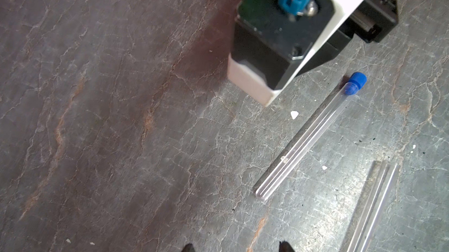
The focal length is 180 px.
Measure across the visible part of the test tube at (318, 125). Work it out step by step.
Real size ≈ 16.4 cm
Endpoints: (258, 197), (363, 74)
Apparent size = √((363 - 258)² + (197 - 74)²) = 162 px
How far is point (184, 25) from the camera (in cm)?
22.7
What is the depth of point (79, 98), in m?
0.23
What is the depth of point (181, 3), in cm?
23.0
